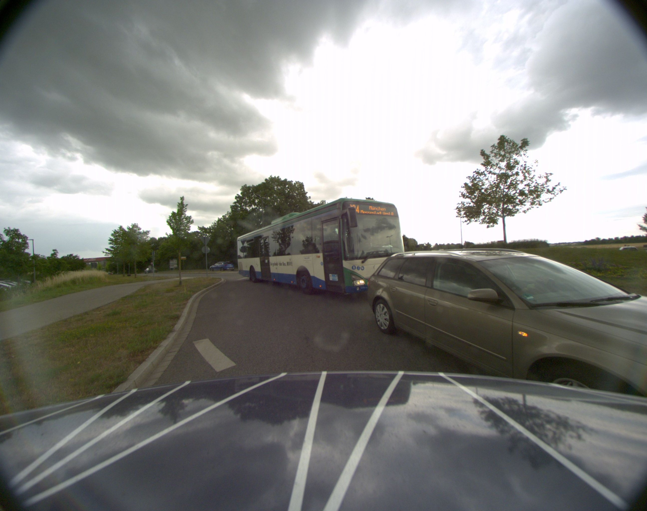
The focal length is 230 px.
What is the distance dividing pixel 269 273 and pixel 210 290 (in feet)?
11.7

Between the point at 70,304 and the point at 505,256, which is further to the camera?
the point at 505,256

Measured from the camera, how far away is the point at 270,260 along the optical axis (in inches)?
417

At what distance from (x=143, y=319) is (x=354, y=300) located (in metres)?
6.12

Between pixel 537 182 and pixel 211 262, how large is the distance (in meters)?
51.8

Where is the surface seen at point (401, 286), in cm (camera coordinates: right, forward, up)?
(131, 391, -50)

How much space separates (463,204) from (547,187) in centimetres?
519

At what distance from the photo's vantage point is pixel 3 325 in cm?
639

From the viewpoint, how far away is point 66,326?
5794mm

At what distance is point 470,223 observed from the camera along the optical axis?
1668 centimetres

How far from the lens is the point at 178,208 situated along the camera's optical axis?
13.5m

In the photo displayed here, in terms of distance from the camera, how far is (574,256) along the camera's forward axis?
10.6 m

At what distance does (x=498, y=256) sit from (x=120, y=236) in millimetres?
38998

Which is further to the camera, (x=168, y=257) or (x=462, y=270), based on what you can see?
(x=168, y=257)

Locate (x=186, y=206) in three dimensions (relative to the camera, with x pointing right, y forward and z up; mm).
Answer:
(-8355, 13696, 3106)

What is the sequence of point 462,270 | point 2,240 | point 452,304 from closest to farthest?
point 462,270 < point 452,304 < point 2,240

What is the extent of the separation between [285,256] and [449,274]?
23.4 feet

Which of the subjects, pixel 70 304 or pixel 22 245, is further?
pixel 22 245

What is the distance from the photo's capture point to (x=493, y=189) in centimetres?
1540

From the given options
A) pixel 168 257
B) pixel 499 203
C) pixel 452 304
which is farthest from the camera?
pixel 168 257

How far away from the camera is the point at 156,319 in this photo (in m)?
6.11

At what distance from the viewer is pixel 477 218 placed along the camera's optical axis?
1829 cm

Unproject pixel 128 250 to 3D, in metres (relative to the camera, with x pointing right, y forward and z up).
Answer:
(-20.40, 23.68, 0.80)
